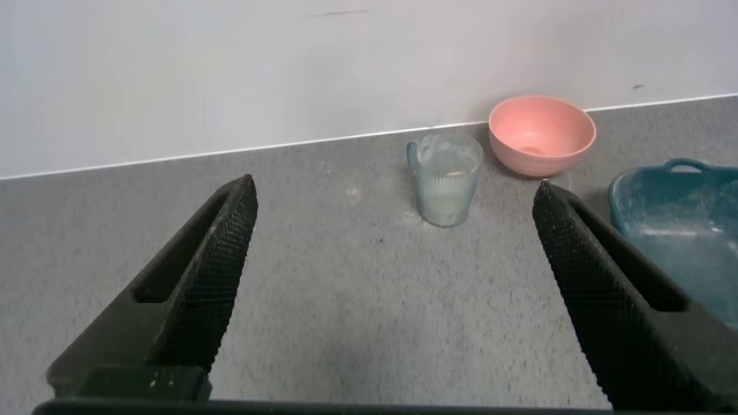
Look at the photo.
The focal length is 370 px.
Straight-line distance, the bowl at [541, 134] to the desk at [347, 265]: 37.0 centimetres.
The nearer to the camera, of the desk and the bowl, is the desk.
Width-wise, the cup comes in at 7.7 centimetres.
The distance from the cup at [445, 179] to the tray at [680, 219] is 31.4 centimetres.
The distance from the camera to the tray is 47.5 centimetres.
